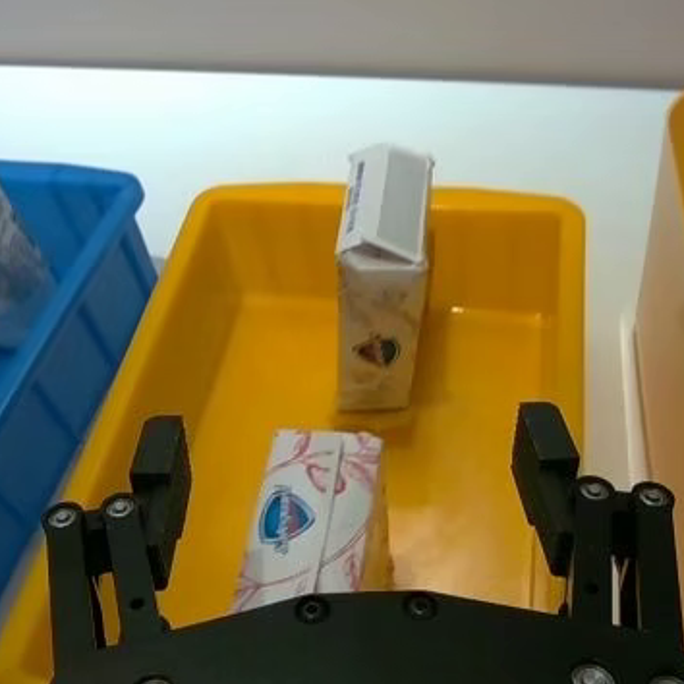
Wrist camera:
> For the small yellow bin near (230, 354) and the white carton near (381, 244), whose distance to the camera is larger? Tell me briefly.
The small yellow bin, by depth.
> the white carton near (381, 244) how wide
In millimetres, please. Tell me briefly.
My estimate is 32 mm.
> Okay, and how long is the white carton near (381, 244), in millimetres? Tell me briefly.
Roughly 116 mm.
